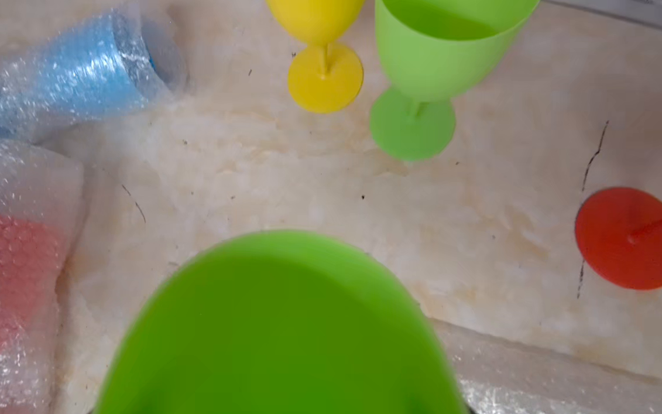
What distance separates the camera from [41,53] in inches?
12.56

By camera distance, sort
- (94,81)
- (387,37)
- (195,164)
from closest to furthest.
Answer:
(387,37) → (94,81) → (195,164)

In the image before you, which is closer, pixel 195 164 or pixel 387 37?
pixel 387 37

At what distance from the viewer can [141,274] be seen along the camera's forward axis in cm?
34.6

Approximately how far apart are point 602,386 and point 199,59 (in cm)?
43.8

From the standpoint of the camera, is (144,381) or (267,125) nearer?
(144,381)

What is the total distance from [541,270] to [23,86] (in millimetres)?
474

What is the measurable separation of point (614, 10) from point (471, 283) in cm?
28.8

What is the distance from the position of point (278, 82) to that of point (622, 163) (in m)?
0.305

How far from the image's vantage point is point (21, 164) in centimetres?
28.3

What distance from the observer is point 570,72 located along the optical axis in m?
0.388

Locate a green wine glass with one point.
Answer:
[273,397]

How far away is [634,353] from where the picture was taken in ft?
1.070

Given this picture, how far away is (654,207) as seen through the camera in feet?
1.155

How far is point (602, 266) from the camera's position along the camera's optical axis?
0.341 metres

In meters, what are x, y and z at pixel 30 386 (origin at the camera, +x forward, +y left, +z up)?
(0.292, 0.246, -0.137)

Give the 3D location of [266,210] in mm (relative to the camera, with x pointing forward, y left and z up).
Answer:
(360, 61, -2)

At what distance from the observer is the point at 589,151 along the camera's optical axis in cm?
36.8
